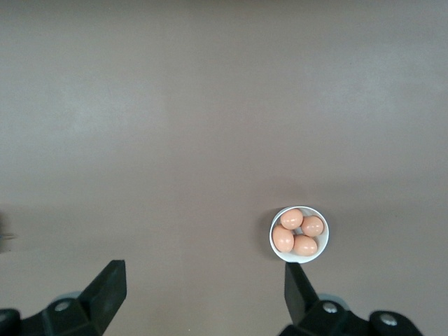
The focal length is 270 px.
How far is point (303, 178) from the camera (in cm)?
56.2
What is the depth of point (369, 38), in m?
0.530
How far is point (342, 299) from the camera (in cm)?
59.4
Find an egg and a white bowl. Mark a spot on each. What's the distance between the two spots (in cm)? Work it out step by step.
Egg: at (282, 236), depth ≈ 53.3 cm
White bowl: at (290, 257), depth ≈ 54.5 cm
Difference in the image plane ≈ 4.9 cm
Depth difference = 54.5 - 53.3 = 1.2 cm
Total distance = sqrt(difference in the image plane^2 + depth difference^2) = sqrt(4.9^2 + 1.2^2) = 5.0 cm
